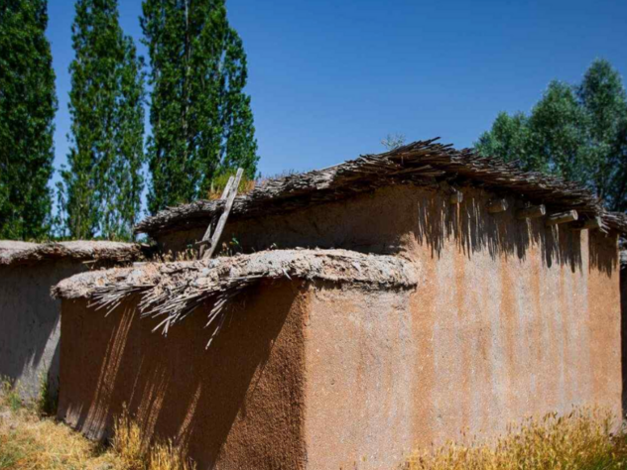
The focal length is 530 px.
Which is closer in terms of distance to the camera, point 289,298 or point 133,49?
point 289,298

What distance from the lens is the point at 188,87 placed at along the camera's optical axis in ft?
51.7

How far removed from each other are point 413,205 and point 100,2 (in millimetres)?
15939

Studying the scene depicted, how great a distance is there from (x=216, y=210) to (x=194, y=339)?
2396 millimetres

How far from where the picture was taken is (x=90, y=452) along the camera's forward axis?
19.8ft

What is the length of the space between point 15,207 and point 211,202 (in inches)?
500

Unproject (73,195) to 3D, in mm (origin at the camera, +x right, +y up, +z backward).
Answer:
(-7448, 1219, -16000)

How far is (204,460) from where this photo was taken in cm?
476

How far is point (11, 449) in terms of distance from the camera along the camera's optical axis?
225 inches

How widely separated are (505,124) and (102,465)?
776 inches

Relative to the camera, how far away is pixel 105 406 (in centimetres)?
638

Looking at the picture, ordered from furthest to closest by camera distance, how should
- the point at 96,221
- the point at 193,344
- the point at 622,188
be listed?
the point at 622,188 → the point at 96,221 → the point at 193,344

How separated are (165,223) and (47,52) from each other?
43.5 feet

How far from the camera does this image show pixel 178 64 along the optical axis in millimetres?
15975

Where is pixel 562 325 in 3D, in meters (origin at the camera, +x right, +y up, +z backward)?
(3.10, -1.14, -6.96)

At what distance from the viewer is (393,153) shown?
481 cm

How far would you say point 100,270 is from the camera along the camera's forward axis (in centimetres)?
750

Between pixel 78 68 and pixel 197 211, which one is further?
pixel 78 68

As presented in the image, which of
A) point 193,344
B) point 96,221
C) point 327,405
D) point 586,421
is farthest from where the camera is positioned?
point 96,221

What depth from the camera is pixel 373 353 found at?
179 inches

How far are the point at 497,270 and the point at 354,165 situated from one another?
7.36 feet

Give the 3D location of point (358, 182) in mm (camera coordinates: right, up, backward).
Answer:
(431, 507, -5256)
